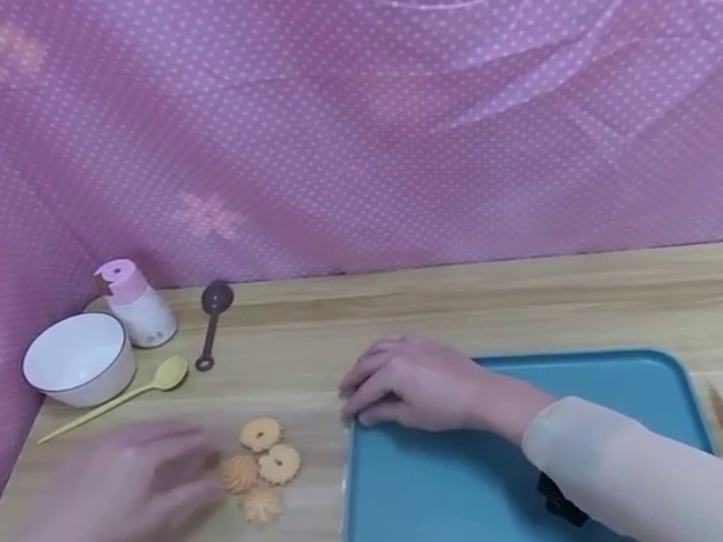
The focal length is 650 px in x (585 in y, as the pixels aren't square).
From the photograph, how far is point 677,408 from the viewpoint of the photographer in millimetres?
568

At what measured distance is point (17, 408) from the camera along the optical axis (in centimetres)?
68.0

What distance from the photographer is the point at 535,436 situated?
46.0 cm

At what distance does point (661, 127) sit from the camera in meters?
0.61

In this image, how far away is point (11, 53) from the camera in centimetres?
56.1

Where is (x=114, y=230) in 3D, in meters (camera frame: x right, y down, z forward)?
(-0.281, -0.050, 0.735)

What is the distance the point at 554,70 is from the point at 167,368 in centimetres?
50.9

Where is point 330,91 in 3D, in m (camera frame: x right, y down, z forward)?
(-0.028, -0.178, 0.588)

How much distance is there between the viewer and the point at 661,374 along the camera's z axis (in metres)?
0.59

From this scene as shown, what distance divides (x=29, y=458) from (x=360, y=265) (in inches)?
16.95

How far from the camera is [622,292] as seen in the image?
2.280 feet

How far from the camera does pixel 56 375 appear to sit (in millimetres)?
678

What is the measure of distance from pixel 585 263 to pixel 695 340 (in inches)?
6.23

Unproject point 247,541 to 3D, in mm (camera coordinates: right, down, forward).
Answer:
(-99, 261, 550)

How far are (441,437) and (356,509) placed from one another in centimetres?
10.5

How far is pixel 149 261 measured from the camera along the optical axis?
771 mm
